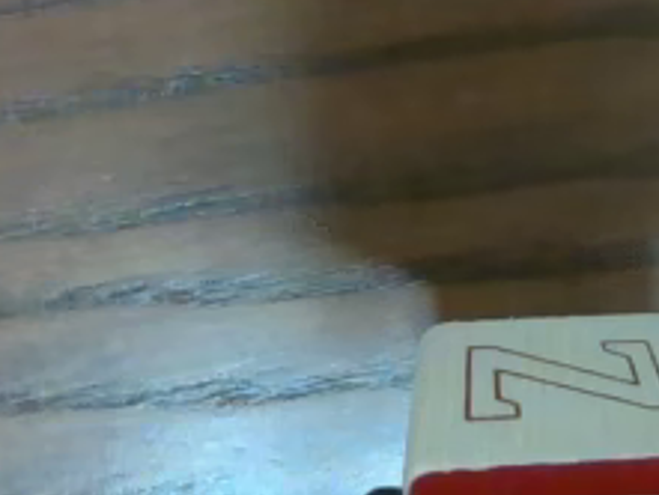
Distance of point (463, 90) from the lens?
12.0cm.
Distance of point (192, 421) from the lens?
13.6cm.
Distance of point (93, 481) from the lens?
14.0cm.
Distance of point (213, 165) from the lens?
12.7cm.
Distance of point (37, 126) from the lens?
12.8cm.
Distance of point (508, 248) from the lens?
12.4cm.
